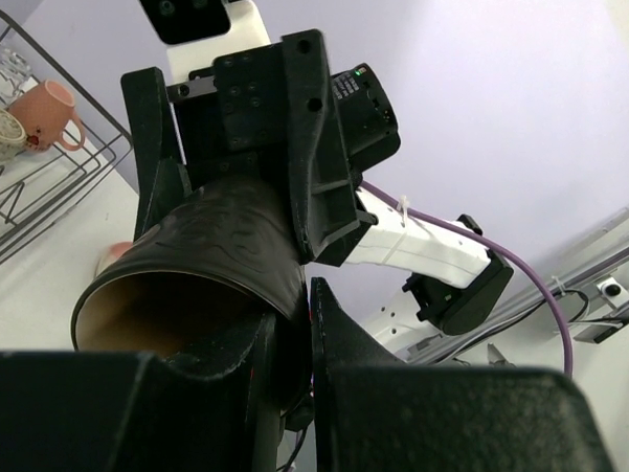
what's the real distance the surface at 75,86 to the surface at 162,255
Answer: My estimate is 0.642 m.
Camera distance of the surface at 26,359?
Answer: 0.034 m from the camera.
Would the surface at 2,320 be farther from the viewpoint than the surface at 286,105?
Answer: yes
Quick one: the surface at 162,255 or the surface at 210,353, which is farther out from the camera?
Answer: The surface at 162,255 lies farther out.
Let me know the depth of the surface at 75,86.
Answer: 0.607 m.
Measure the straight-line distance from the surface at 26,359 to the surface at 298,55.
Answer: Straight line: 0.186 m.
